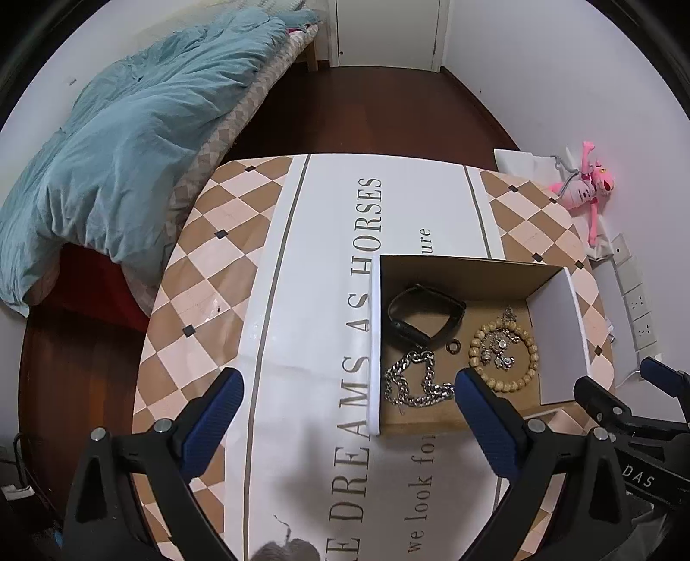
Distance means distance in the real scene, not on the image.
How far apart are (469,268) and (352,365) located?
0.126 meters

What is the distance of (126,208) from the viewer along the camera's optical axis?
225 mm

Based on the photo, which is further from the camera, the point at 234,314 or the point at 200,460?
the point at 234,314

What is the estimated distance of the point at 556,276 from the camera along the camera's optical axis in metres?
0.188

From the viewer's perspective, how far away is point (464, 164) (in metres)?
1.010

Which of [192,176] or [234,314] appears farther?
[192,176]

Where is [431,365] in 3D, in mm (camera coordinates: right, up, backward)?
(73, -62, -215)

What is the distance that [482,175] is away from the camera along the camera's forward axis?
324 mm

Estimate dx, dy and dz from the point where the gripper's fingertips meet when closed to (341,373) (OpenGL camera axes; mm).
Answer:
(-5, -34, -88)

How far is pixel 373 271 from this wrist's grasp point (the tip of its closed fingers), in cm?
7.1

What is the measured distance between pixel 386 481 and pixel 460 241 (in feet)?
0.828

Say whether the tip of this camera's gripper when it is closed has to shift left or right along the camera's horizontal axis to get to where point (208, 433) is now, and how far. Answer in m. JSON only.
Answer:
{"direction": "left", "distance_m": 0.048}

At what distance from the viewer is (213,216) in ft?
0.977

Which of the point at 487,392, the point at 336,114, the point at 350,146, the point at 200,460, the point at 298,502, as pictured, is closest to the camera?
the point at 200,460

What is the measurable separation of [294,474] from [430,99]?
6.217 feet

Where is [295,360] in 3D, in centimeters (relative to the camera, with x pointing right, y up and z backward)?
(-4.5, -5.9, -22.4)

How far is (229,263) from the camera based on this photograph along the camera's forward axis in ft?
0.877

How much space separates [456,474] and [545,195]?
40.7cm

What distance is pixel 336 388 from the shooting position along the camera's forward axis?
21.3 cm

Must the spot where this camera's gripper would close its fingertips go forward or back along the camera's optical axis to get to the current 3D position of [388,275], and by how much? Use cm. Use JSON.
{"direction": "forward", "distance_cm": 7.2}

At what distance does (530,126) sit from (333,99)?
44.21 inches

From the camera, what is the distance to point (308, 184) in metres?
0.315

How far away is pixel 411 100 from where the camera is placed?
1287 mm

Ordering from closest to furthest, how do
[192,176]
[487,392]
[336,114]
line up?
[487,392] → [192,176] → [336,114]

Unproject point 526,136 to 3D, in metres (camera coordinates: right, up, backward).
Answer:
(0.843, 0.738, -0.868)

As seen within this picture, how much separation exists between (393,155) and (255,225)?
0.953m

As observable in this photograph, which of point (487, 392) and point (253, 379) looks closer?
point (487, 392)
